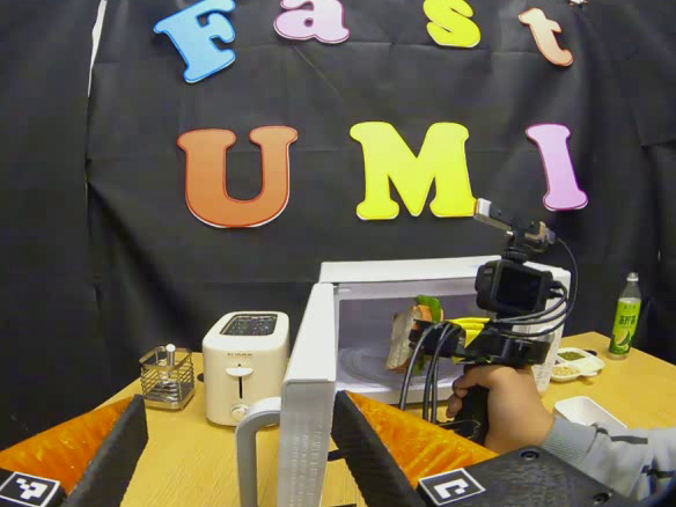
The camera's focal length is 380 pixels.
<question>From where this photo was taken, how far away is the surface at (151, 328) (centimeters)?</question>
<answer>84.5 cm.</answer>
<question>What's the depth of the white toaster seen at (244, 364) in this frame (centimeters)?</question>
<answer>45.6 cm.</answer>
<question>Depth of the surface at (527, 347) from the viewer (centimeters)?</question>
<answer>27.3 cm.</answer>
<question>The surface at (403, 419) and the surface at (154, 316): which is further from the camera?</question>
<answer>The surface at (154, 316).</answer>
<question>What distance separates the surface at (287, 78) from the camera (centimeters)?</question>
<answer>88.1 cm.</answer>
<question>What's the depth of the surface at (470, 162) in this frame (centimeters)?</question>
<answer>92.0 cm.</answer>
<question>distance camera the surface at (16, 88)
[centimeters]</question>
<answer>52.2 cm.</answer>
